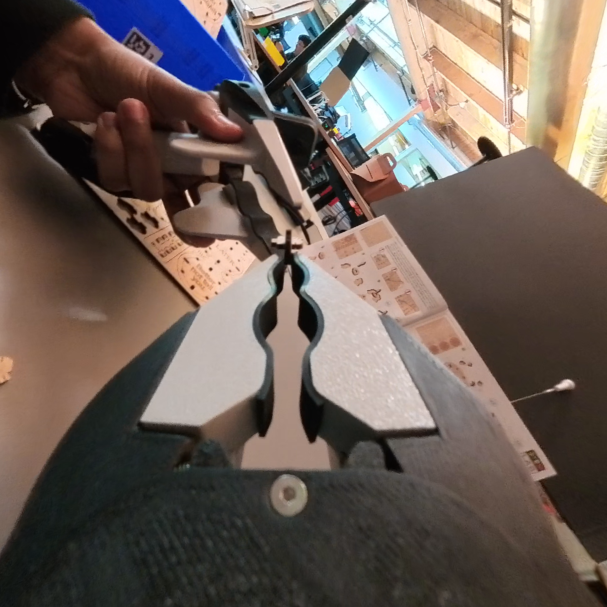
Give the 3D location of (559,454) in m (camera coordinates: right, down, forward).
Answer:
(0.252, 0.146, 0.332)

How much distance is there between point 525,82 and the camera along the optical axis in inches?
165.81

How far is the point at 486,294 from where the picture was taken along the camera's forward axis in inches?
16.14

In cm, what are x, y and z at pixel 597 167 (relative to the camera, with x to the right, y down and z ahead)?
(291.3, -138.8, 313.1)

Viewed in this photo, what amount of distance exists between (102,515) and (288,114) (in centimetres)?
28.8

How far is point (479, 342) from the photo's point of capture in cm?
38.7

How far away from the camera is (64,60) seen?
164 mm

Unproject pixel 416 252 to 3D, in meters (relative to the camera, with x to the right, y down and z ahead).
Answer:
(0.162, -0.079, 0.452)

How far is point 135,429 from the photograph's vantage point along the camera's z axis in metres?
0.064

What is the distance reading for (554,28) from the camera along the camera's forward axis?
7.840ft

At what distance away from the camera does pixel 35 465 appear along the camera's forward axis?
128 millimetres

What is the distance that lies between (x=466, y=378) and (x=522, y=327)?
0.102m

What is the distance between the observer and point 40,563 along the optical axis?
0.047 metres

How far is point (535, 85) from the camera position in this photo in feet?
9.630

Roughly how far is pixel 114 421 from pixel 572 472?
0.418 metres

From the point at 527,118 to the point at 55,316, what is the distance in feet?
14.921

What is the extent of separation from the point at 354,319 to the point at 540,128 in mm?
4638
